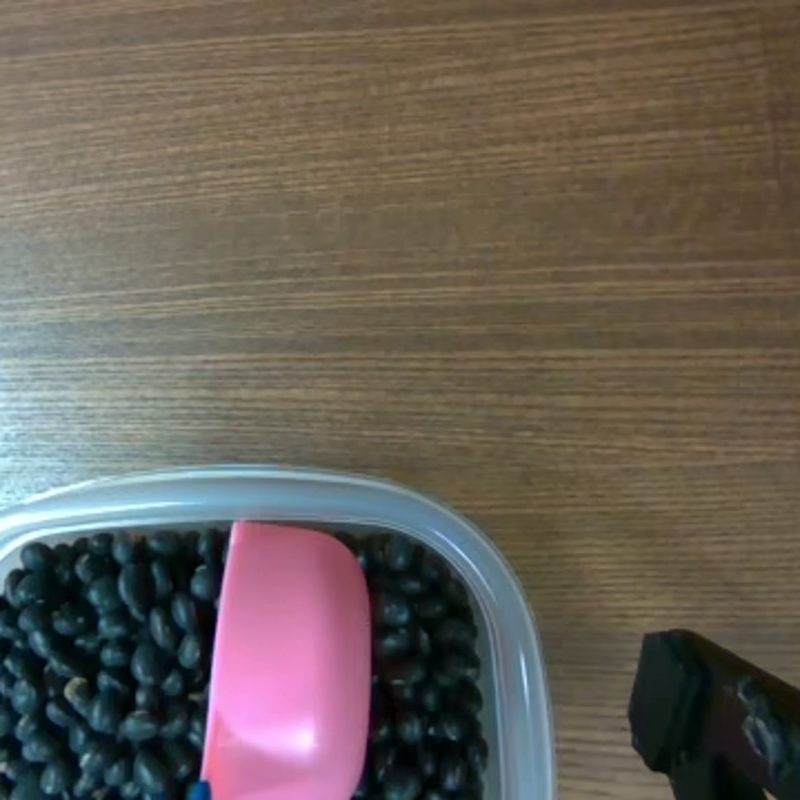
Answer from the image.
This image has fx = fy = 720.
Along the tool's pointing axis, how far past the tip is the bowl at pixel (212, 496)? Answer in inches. 3.2
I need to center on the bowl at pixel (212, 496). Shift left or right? left
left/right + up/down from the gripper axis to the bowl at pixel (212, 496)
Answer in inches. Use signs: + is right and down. -0.9, 1.0
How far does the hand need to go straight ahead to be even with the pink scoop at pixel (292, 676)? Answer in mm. 43
